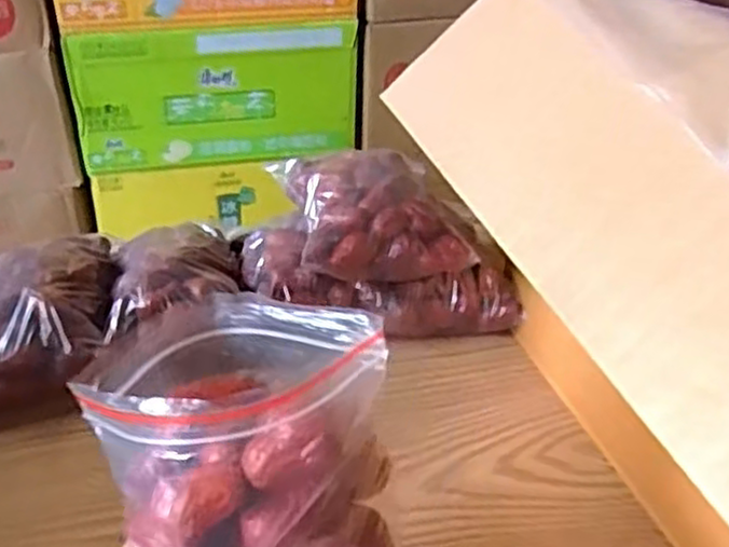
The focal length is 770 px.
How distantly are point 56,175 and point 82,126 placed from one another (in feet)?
0.277

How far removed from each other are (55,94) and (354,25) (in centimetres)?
42.6

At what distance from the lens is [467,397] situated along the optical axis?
1.793ft

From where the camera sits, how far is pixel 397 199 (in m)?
0.559

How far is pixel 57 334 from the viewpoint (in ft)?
1.647

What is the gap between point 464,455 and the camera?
498 millimetres

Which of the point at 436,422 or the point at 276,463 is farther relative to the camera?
the point at 436,422

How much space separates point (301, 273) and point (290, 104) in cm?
63.6

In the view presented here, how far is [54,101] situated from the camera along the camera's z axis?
105.9 cm

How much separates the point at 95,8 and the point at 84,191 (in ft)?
0.868

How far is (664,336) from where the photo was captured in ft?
0.942

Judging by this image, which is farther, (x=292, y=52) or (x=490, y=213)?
(x=292, y=52)

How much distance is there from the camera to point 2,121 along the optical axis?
1049mm

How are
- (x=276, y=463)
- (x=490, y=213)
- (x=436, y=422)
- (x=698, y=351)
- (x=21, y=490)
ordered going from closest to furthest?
(x=276, y=463) → (x=698, y=351) → (x=490, y=213) → (x=21, y=490) → (x=436, y=422)

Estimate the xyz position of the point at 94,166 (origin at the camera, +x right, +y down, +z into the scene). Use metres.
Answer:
(-0.393, -0.155, 1.125)

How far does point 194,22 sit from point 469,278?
657 millimetres

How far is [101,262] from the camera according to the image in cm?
59.7

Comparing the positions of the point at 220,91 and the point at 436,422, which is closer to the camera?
the point at 436,422

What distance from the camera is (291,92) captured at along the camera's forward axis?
114.1 centimetres

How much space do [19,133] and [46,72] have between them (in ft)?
0.313

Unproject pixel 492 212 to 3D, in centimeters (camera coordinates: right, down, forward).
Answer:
(6.4, -3.1, 38.7)

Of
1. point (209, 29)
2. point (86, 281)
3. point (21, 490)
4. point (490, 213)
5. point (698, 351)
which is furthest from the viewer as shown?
point (209, 29)

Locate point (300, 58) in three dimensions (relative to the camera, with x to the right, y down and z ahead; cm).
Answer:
(-9.3, -31.0, 112.0)
